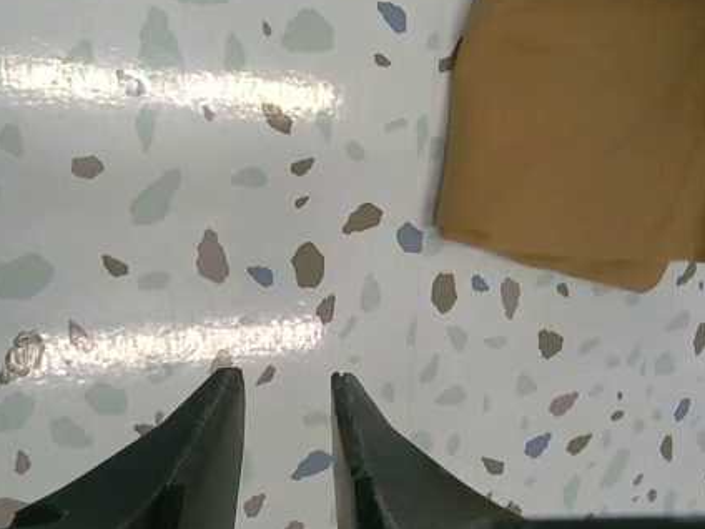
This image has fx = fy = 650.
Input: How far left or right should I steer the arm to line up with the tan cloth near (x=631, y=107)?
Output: 15.6 cm right to line up with the tan cloth near (x=631, y=107).
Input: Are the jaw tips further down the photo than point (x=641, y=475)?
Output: No.
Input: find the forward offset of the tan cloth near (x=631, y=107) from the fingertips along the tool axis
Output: Roughly 18.1 cm.
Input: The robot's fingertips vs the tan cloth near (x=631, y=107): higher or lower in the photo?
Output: In the photo, the robot's fingertips appear lower than the tan cloth near (x=631, y=107).
